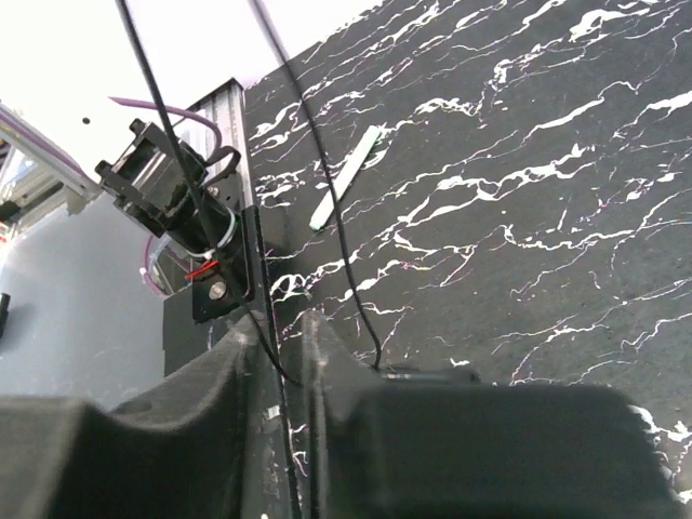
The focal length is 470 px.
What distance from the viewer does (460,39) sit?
1.649ft

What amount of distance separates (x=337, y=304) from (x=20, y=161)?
879mm

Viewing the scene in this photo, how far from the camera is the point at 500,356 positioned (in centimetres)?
31.0

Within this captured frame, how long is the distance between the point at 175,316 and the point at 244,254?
0.100 meters

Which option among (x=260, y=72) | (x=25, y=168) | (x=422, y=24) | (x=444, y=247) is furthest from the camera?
(x=25, y=168)

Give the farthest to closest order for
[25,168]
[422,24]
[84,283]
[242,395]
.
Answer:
1. [25,168]
2. [84,283]
3. [422,24]
4. [242,395]

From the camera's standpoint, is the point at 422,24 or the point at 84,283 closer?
the point at 422,24

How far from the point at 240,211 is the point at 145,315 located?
15.6 centimetres

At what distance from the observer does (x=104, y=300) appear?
21.90 inches

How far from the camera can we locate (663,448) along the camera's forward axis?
0.249 meters

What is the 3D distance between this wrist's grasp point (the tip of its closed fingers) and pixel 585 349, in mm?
219

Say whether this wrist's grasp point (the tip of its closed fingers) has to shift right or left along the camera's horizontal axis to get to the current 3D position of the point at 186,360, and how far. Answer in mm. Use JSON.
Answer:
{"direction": "left", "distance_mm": 131}

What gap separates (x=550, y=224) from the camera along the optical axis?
344 millimetres

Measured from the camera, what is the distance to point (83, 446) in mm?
32

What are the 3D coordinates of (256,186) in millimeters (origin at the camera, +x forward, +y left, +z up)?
(529, 102, 83)

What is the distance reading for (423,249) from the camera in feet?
1.253

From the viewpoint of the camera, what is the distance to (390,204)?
0.422 metres

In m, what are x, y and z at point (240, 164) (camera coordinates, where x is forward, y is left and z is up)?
(0.577, 0.132, 0.118)

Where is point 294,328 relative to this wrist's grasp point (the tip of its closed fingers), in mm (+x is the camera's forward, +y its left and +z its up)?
(248, 23, -39)

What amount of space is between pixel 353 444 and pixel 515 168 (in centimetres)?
37.9

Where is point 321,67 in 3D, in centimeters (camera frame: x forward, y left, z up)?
(60.4, 3.2, 24.7)

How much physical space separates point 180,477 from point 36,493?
0.025 metres

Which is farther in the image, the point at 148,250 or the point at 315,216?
the point at 148,250

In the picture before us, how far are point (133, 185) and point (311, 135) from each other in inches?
8.64

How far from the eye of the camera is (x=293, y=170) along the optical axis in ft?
1.688

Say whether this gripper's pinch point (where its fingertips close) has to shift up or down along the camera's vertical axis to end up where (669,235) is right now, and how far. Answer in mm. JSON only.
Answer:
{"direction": "up", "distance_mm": 34}
